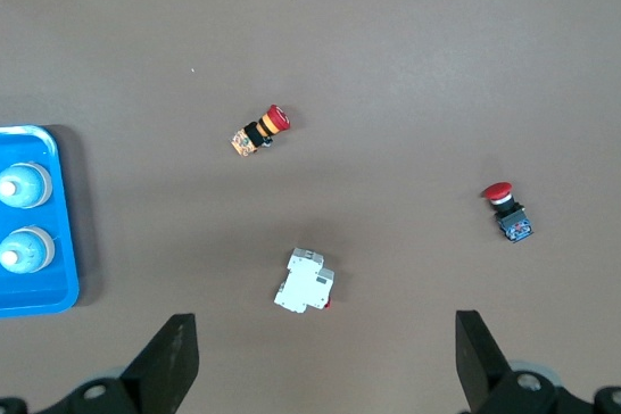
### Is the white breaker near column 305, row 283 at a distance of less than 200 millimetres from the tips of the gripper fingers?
No

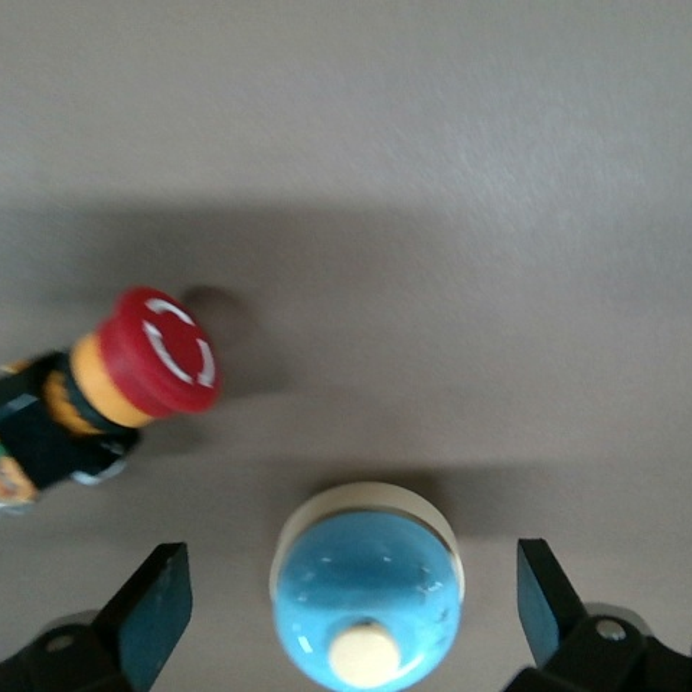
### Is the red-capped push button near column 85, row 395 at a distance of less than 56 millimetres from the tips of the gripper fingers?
No

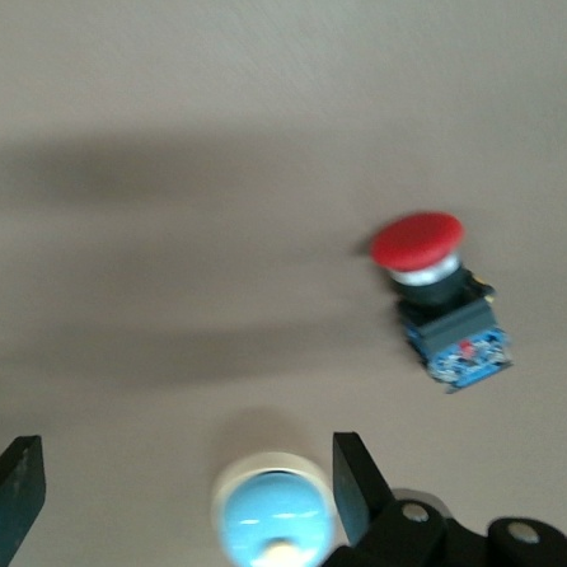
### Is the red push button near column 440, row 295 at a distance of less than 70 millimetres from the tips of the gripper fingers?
No

